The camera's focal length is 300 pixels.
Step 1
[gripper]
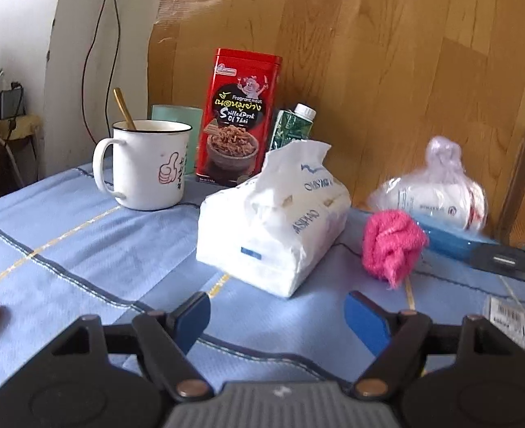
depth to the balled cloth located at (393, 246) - 23.3 cm
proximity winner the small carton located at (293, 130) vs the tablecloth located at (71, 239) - the tablecloth
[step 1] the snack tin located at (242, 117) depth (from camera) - 37.0 cm
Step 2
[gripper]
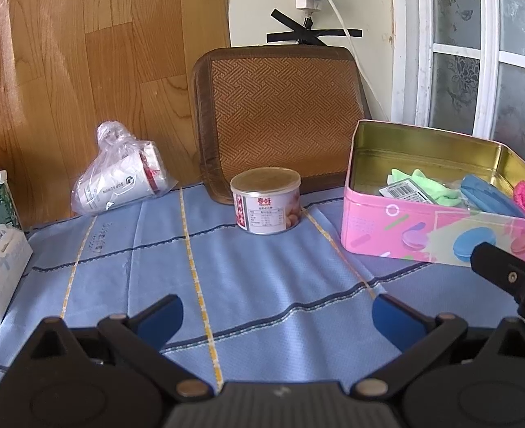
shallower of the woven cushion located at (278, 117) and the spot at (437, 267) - the spot at (437, 267)
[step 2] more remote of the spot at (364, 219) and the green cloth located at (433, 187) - the green cloth located at (433, 187)
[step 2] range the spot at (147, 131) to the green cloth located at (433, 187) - 47.9 cm
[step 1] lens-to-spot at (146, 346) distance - 7.4 cm
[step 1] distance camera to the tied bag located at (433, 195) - 37.2 cm
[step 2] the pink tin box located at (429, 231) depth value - 26.3 cm
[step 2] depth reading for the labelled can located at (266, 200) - 33.1 cm
